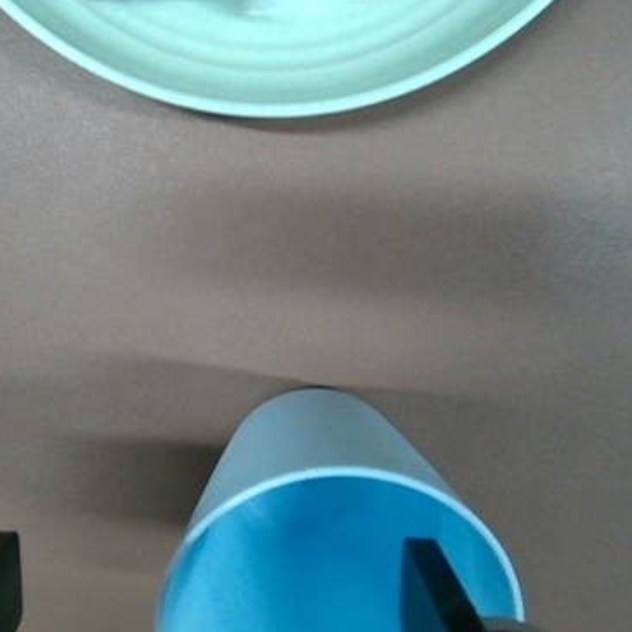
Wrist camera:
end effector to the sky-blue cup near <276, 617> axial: 0.9 inches
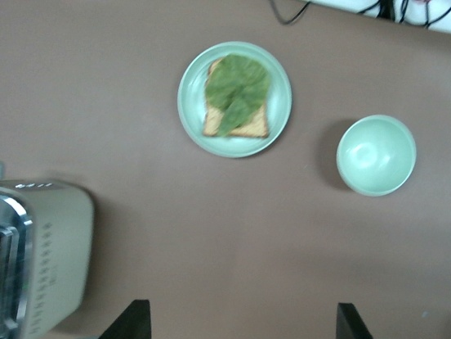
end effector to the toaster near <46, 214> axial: 11.4 inches
